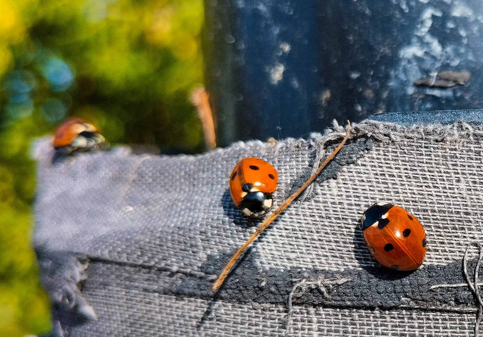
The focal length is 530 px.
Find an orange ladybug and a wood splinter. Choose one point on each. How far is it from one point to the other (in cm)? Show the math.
Orange ladybug: at (394, 236), depth ~ 4.6 cm
Wood splinter: at (276, 214), depth ~ 4.9 cm
Difference across the image ~ 1.0 cm
Depth difference = 4.9 - 4.6 = 0.3 cm
Total distance = sqrt(difference across the image**2 + depth difference**2) = sqrt(1.0**2 + 0.3**2) = 1.0 cm
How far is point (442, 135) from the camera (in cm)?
4.7
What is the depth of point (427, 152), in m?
0.048
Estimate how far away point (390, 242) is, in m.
0.046
